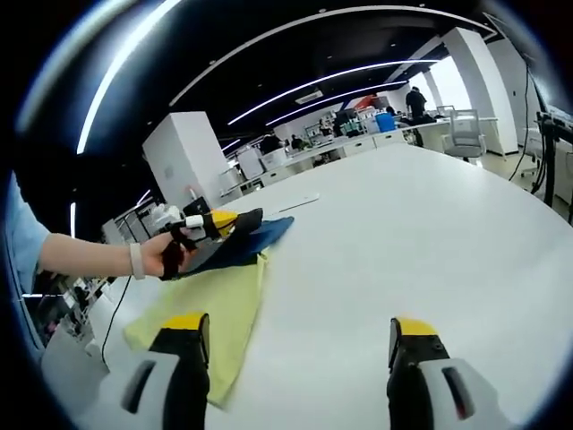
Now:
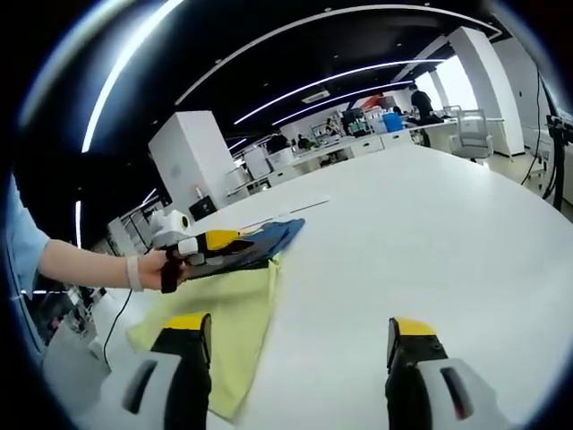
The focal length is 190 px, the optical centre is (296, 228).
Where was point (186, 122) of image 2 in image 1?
[180, 123]
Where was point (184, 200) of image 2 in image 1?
[178, 201]
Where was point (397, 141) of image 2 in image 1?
[389, 140]
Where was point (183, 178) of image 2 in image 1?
[177, 179]
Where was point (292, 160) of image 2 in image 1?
[285, 161]
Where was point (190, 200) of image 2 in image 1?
[184, 201]
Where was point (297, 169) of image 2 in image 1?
[290, 169]
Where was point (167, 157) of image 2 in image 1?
[161, 158]
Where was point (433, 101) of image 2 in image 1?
[428, 101]
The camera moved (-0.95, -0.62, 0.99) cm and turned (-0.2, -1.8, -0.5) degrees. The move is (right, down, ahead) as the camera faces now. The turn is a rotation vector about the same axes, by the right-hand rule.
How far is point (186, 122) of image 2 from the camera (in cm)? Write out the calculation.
In image 1: (180, 123)
Lens distortion: too large to triangulate
Estimated depth ≈ 232.5 cm
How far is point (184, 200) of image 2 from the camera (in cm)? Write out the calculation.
In image 1: (178, 201)
Lens distortion: too large to triangulate
Estimated depth ≈ 277.6 cm
